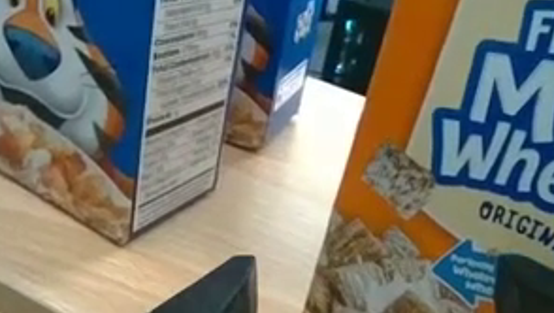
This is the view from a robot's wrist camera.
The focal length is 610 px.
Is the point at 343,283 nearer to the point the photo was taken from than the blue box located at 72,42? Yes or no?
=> Yes.
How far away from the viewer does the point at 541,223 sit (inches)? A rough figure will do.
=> Close to 4 in.
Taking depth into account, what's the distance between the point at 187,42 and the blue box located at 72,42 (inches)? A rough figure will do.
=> About 1 in.
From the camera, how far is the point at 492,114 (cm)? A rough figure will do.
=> 10 cm, roughly.
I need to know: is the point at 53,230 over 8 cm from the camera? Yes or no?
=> Yes.
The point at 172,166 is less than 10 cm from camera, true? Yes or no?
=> No.
